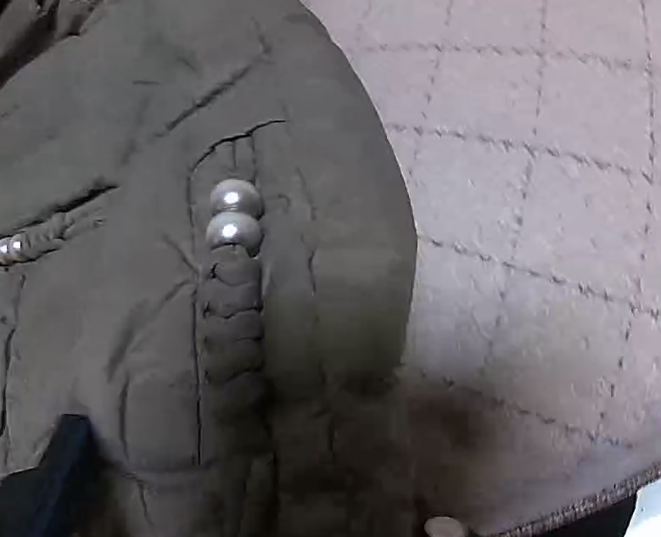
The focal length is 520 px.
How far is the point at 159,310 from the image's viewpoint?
112mm

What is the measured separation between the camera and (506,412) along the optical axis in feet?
0.383

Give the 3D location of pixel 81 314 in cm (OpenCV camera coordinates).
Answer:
(-7.1, 1.3, 13.7)

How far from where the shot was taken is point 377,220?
0.356ft

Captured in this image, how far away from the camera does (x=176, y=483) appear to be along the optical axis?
0.099 m

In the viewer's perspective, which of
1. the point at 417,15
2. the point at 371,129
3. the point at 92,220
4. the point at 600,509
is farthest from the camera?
the point at 417,15

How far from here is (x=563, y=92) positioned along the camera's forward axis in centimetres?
13.6

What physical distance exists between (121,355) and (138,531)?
0.042 m

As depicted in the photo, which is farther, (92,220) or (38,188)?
(38,188)

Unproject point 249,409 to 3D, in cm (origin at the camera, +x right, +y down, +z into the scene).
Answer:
(-1.5, 2.7, 9.6)

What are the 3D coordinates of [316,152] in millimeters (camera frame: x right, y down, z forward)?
(-3, -26, 118)

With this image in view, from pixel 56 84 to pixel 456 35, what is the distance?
0.588 ft

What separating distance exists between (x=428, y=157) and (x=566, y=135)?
0.138ft

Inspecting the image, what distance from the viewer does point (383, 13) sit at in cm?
18.3

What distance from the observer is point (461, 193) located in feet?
0.463

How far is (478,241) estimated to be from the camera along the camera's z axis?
13.5 centimetres

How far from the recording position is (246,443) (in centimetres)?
9.5

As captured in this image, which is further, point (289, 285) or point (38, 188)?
point (38, 188)

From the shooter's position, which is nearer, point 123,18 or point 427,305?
point 427,305

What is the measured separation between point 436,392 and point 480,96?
0.286ft

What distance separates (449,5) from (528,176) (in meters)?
0.077

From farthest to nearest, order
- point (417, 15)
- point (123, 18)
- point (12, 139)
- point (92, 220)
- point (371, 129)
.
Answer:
1. point (12, 139)
2. point (123, 18)
3. point (417, 15)
4. point (92, 220)
5. point (371, 129)

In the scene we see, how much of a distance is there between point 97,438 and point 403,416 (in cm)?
6.8
